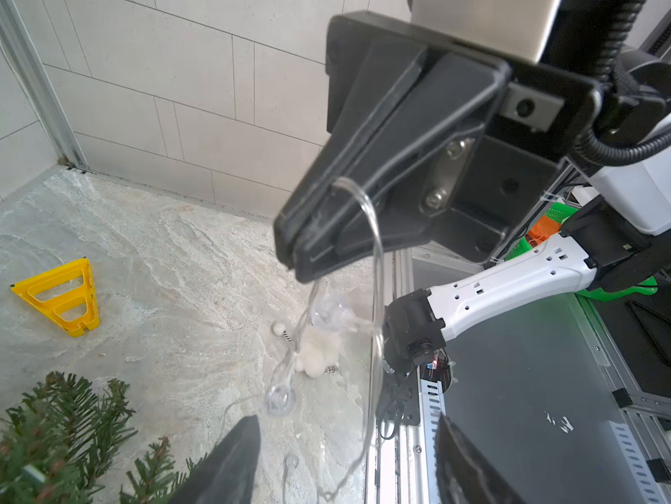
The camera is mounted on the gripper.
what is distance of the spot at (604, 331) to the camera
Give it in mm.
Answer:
Roughly 642 millimetres
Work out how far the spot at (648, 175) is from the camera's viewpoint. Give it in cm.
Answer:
Roughly 21.9 centimetres
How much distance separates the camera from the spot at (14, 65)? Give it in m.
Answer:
Roughly 0.536 metres
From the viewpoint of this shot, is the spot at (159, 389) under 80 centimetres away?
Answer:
Yes
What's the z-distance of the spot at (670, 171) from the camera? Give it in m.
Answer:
Roughly 0.216 metres
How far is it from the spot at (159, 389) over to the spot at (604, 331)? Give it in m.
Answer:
Roughly 0.929 metres
